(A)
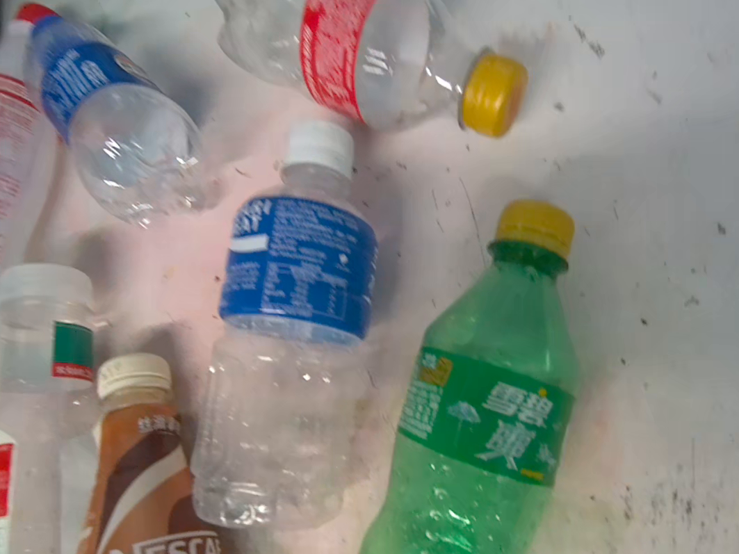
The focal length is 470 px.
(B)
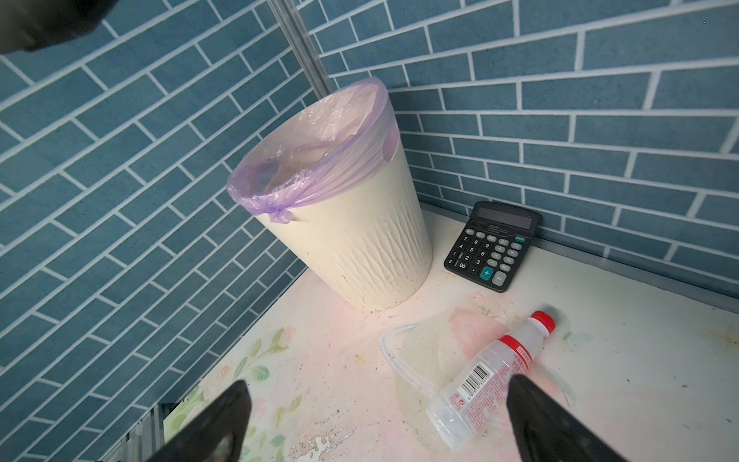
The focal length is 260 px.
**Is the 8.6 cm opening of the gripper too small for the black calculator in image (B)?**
yes

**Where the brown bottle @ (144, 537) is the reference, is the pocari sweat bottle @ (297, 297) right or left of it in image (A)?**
right

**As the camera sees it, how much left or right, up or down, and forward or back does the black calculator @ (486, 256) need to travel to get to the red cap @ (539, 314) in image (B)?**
right: 3.1 cm, down: 7.1 cm, back: 10.3 cm

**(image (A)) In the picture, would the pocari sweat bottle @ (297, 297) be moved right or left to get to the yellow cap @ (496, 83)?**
right

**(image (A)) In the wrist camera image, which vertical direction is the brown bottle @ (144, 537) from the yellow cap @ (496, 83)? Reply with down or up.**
down

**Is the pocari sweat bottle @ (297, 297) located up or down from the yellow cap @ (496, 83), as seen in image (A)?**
down

